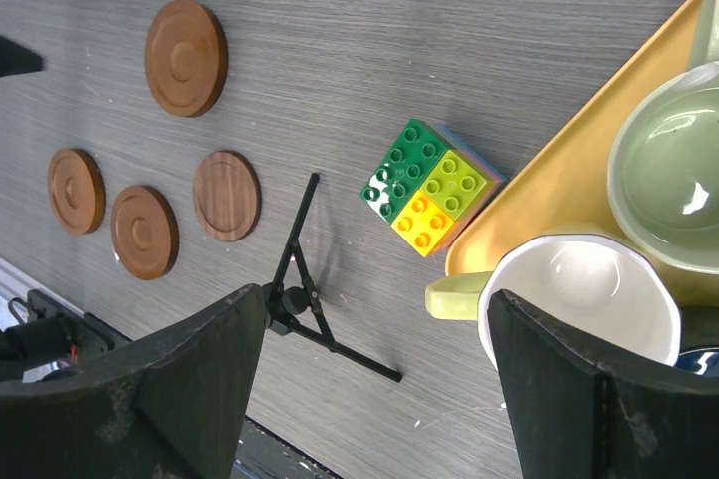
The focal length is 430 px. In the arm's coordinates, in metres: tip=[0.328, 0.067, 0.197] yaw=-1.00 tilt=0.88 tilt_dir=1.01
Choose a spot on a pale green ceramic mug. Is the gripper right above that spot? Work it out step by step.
Pale green ceramic mug: at (711, 164)
Spot straight below the gripper: (493, 246)
Error right in the picture ≈ 0.126 m
Error up in the picture ≈ 0.055 m
Picture right, in the arm's axes = (cos(yaw), sin(yaw)) = (cos(-1.00), sin(-1.00)) = (0.540, -0.841)
Picture up, in the arm's axes = (-sin(yaw), cos(yaw)) = (0.841, 0.540)
Move = error right × picture right + error up × picture up = 0.126 × (0.540, -0.841) + 0.055 × (0.841, 0.540) = (0.114, -0.076) m
Goal = tip + move = (0.328, 0.067) + (0.114, -0.076) = (0.442, -0.009) m
Length of the move = √(0.114² + (-0.076)²) = 0.137 m
Lined up (within 0.02 m)? 0.137 ≥ 0.02, so no
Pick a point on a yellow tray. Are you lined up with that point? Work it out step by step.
Yellow tray: at (555, 194)
Spot straight below the gripper: (493, 246)
Error right in the picture ≈ 0.042 m
Error up in the picture ≈ 0.038 m
Picture right, in the arm's axes = (cos(yaw), sin(yaw)) = (cos(-1.00), sin(-1.00)) = (0.540, -0.841)
Picture up, in the arm's axes = (-sin(yaw), cos(yaw)) = (0.841, 0.540)
Move = error right × picture right + error up × picture up = 0.042 × (0.540, -0.841) + 0.038 × (0.841, 0.540) = (0.055, -0.015) m
Goal = tip + move = (0.328, 0.067) + (0.055, -0.015) = (0.383, 0.052) m
Length of the move = √(0.055² + (-0.015)²) = 0.057 m
Lined up (within 0.02 m)? 0.057 ≥ 0.02, so no
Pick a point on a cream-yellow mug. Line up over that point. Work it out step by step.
Cream-yellow mug: at (581, 274)
Spot straight below the gripper: (493, 246)
Error right in the picture ≈ 0.062 m
Error up in the picture ≈ -0.004 m
Picture right, in the arm's axes = (cos(yaw), sin(yaw)) = (cos(-1.00), sin(-1.00)) = (0.540, -0.841)
Picture up, in the arm's axes = (-sin(yaw), cos(yaw)) = (0.841, 0.540)
Move = error right × picture right + error up × picture up = 0.062 × (0.540, -0.841) + (-0.004) × (0.841, 0.540) = (0.030, -0.054) m
Goal = tip + move = (0.328, 0.067) + (0.030, -0.054) = (0.358, 0.013) m
Length of the move = √(0.030² + (-0.054)²) = 0.062 m
Lined up before the move (within 0.02 m)? 0.062 ≥ 0.02, so no
